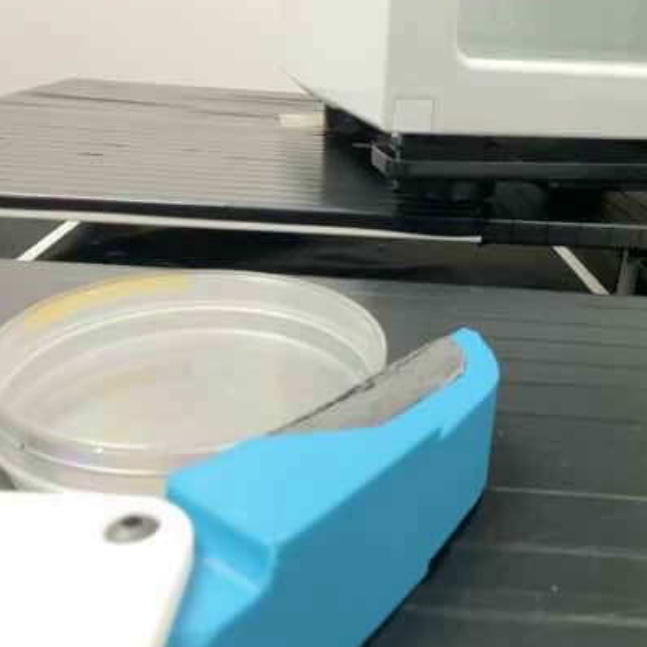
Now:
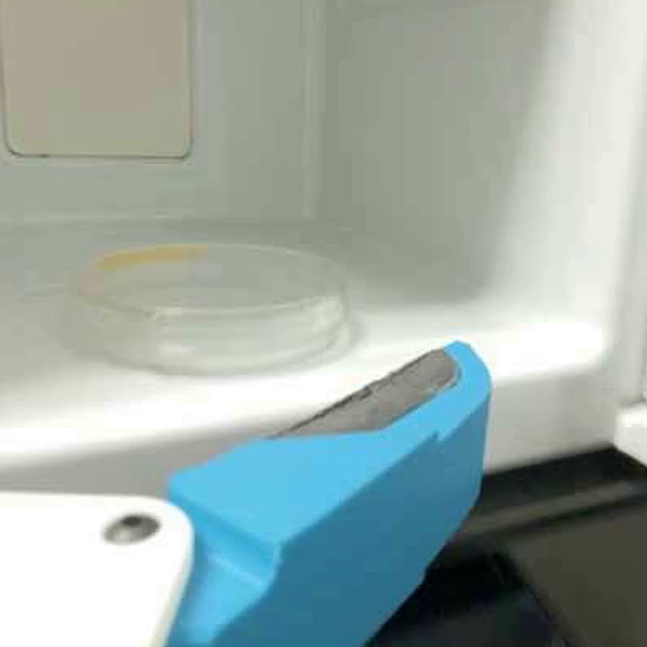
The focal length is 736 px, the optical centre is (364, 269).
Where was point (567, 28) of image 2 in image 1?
out of view
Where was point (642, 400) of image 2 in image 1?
out of view
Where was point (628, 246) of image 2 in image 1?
out of view
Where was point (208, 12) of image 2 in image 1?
out of view
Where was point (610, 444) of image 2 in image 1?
out of view
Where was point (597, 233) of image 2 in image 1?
out of view
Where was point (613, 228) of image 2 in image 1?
out of view
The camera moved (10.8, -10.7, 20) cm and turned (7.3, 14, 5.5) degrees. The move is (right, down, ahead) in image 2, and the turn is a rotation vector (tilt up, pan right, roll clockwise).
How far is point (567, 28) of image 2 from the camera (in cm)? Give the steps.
Same point in image 1: out of view, so can't triangulate
Depth ≈ 27.6 cm
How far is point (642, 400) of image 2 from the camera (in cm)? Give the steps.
Same point in image 1: out of view, so can't triangulate
Depth ≈ 26.8 cm
